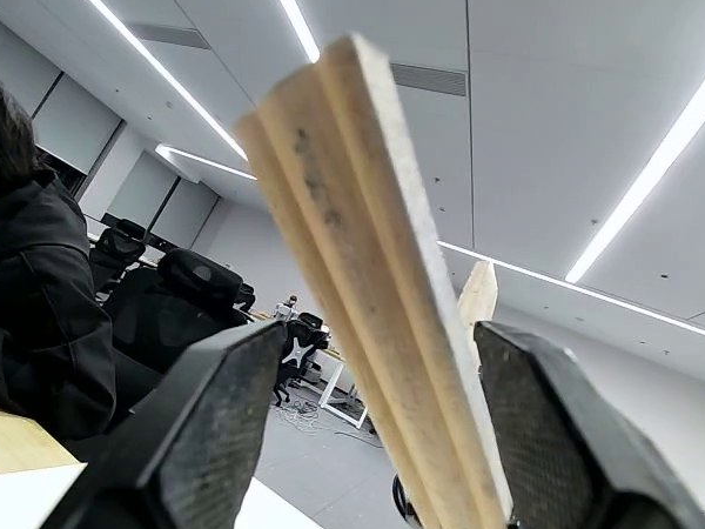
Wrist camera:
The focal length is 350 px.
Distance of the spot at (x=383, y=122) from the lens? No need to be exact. 4 in
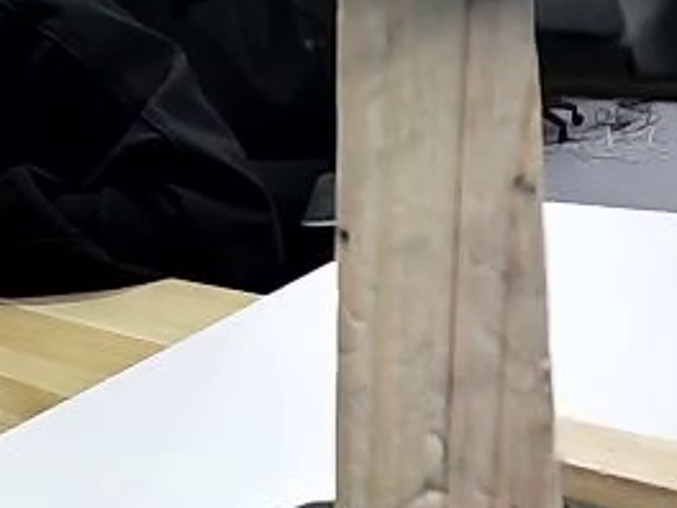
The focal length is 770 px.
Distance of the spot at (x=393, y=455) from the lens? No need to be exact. 4 in
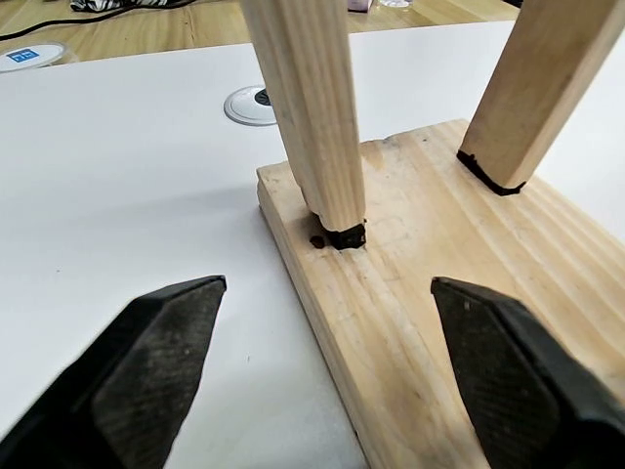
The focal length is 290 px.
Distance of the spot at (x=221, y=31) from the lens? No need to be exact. 15 in
